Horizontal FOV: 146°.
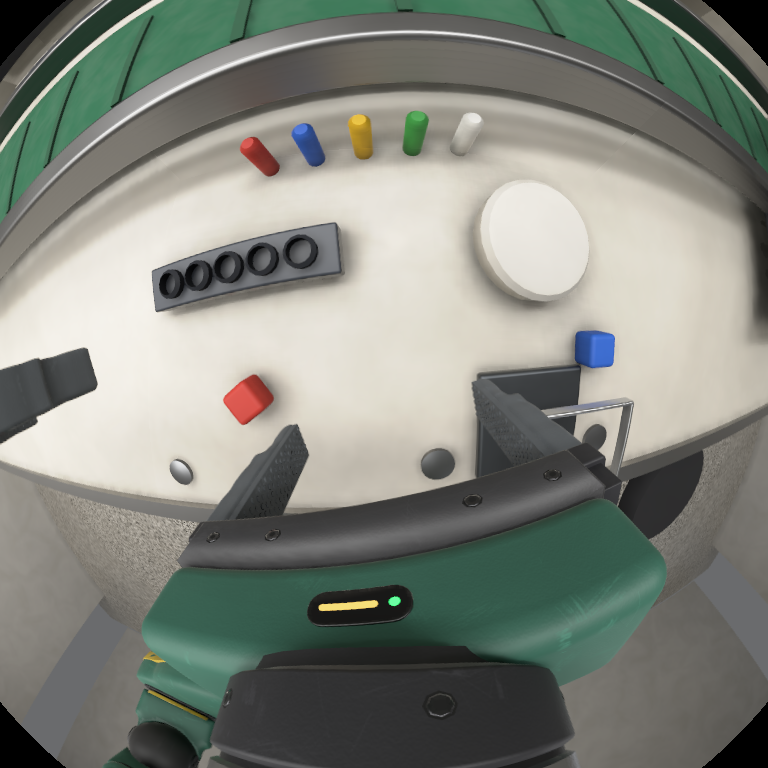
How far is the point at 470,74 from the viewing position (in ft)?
0.468

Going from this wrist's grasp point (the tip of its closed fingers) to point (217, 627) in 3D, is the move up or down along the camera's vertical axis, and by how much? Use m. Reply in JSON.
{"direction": "down", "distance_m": 0.024}

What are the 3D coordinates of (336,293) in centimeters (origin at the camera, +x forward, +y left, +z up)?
(28.7, 4.7, 9.0)

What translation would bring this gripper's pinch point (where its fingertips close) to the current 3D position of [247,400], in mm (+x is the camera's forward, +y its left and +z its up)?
(93, 138, 6)

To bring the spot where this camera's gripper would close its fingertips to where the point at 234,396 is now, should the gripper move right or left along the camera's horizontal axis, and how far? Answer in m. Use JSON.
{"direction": "left", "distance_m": 0.152}

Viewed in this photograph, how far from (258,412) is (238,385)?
0.111 feet

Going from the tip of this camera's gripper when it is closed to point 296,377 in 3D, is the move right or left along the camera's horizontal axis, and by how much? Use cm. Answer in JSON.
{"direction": "left", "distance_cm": 9.5}

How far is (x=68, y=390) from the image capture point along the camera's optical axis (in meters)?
0.090

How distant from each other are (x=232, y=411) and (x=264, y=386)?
44 mm

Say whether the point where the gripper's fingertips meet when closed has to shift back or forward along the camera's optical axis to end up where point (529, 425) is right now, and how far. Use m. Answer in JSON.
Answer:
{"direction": "back", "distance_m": 0.077}

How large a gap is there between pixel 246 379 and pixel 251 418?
4.0cm

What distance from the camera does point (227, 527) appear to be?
0.072m

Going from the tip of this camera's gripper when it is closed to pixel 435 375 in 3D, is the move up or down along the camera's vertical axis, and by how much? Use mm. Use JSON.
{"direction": "up", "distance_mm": 32}

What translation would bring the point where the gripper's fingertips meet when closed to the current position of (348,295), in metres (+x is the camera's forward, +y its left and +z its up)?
(0.103, 0.037, 0.111)

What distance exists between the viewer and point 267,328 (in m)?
0.296

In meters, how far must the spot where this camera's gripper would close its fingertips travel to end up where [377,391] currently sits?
0.131

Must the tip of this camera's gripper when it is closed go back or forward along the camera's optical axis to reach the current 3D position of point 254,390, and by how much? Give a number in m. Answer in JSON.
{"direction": "forward", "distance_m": 0.098}

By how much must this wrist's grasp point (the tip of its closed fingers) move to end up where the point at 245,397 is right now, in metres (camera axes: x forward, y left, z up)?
(0.093, 0.139, 0.009)

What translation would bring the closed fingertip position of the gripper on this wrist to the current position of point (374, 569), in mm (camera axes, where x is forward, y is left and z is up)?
(-134, 4, -13)

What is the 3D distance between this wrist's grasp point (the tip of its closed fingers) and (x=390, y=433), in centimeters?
14.7
